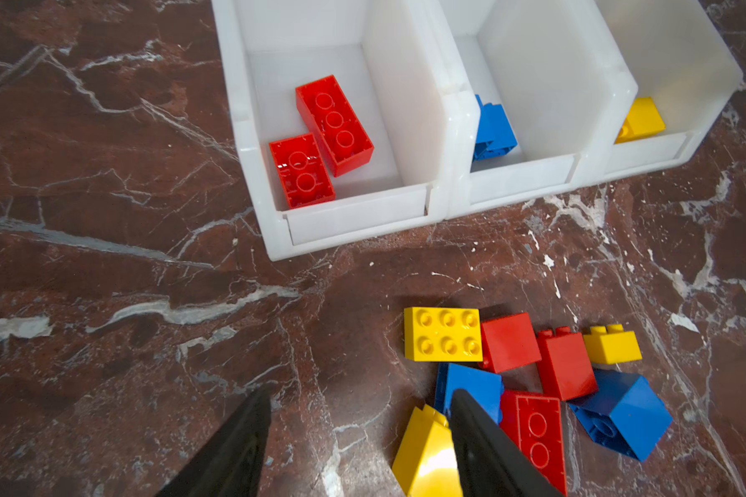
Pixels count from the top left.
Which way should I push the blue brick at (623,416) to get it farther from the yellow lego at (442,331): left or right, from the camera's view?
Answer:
right
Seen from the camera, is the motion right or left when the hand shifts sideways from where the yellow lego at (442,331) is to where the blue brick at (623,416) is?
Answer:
right
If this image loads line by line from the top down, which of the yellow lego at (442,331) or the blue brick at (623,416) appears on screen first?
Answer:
the yellow lego
